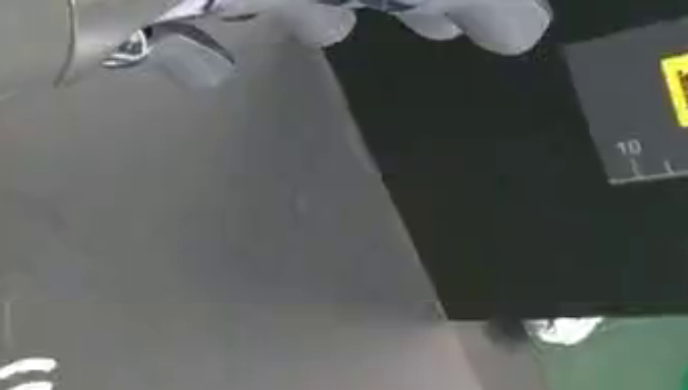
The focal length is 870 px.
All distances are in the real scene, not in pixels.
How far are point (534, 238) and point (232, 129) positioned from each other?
10.9 centimetres

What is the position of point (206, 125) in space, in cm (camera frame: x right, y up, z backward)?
(-4.4, 2.2, -27.6)

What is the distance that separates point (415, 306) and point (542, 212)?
7.0 centimetres

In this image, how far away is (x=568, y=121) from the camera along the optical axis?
0.876ft

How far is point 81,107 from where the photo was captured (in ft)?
0.80

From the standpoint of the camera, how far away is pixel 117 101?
25.3cm

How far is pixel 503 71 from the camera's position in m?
0.27

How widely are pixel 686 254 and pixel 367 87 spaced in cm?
12.1

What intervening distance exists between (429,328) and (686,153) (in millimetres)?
129

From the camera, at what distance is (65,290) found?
232 millimetres

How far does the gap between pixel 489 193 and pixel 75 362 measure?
0.484 ft

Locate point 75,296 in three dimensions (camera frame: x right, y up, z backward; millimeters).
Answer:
(-74, -28, -234)

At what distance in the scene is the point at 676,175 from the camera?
254 millimetres

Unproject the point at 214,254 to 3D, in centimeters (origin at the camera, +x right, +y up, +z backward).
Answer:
(-4.1, -1.9, -27.1)

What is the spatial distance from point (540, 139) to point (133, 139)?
126 mm

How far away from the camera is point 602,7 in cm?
24.4

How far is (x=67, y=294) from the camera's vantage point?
0.763ft

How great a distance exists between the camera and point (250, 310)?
0.28 meters
